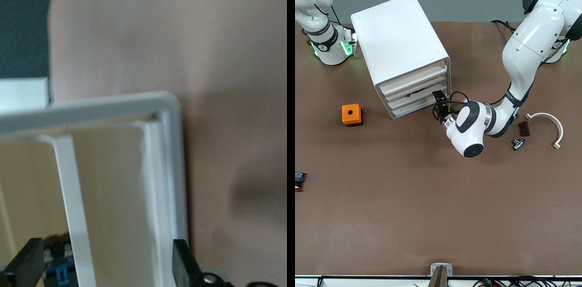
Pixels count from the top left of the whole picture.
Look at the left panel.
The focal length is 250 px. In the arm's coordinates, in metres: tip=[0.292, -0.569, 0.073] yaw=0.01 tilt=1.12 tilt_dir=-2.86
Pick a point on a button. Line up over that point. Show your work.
Button: pixel (61, 274)
Going straight down, the gripper lands at: (200, 223)
Offset right in the image ≈ -0.043 m
Offset up in the image ≈ -0.042 m
Image right, in the arm's axes = (cos(yaw), sin(yaw)) = (cos(0.01), sin(0.01)) = (1.000, 0.010)
Image up, in the arm's axes = (-sin(yaw), cos(yaw)) = (-0.010, 1.000)
Move = offset right × image right + offset up × image up = -0.043 × (1.000, 0.010) + (-0.042) × (-0.010, 1.000) = (-0.043, -0.042) m
Target = tip + move = (0.292, -0.569) + (-0.043, -0.042) = (0.249, -0.611) m
Distance to move = √((-0.043)² + (-0.042)²) = 0.060 m
Lined up before moving (within 0.02 m)? 0.060 ≥ 0.02, so no
